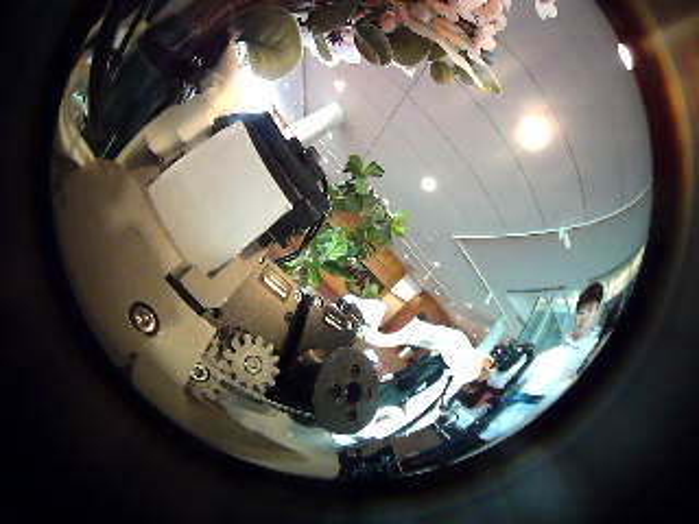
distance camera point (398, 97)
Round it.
217cm or so.

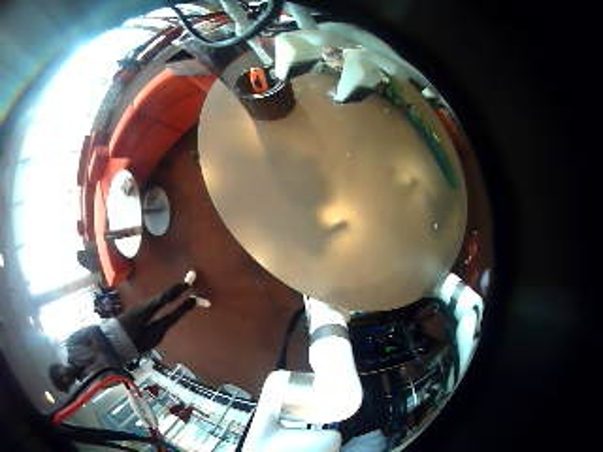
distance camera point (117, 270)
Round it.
184cm or so.

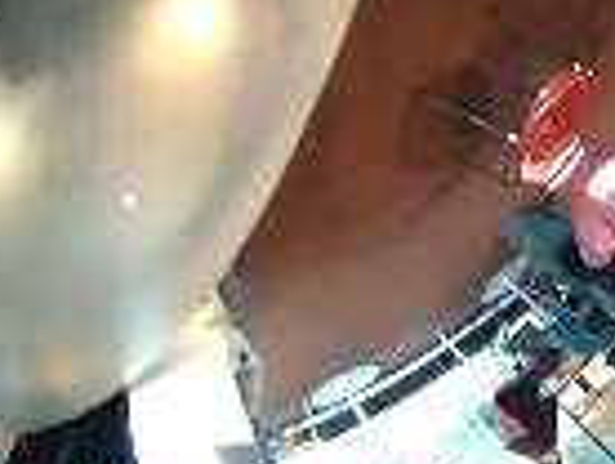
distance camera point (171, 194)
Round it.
14cm or so.

